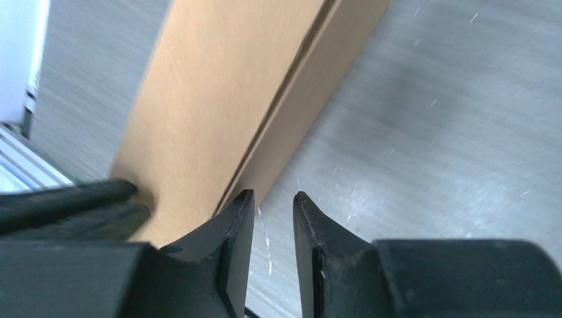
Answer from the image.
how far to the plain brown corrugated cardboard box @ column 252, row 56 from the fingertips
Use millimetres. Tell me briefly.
The plain brown corrugated cardboard box @ column 252, row 56 lies roughly 73 mm from the fingertips.
